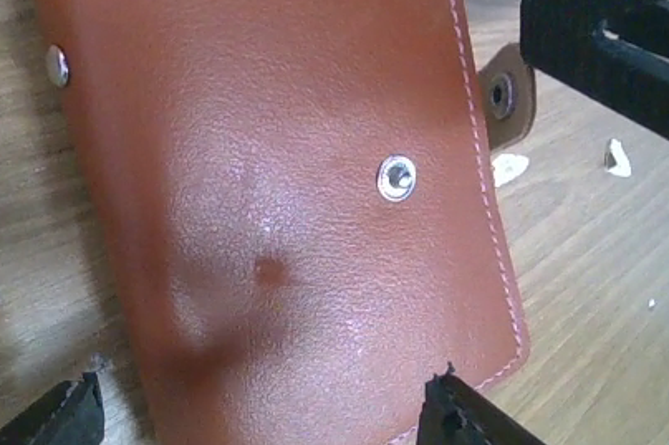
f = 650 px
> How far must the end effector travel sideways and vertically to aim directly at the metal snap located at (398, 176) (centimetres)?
2.7 centimeters to the right, 2.1 centimeters up
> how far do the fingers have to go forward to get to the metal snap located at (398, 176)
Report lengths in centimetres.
4.1 centimeters
